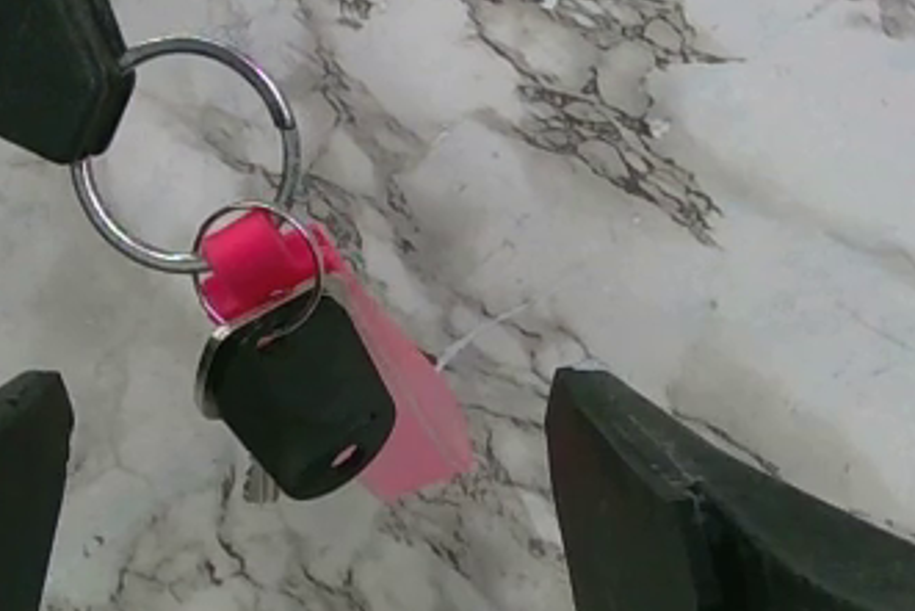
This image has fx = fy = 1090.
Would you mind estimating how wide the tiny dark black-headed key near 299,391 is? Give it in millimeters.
Close to 21 mm.

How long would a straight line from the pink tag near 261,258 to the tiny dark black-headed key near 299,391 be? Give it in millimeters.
It comes to 20 mm.

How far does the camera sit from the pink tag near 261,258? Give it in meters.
0.140 m.

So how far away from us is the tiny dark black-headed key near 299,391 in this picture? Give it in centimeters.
Roughly 14.8 cm.

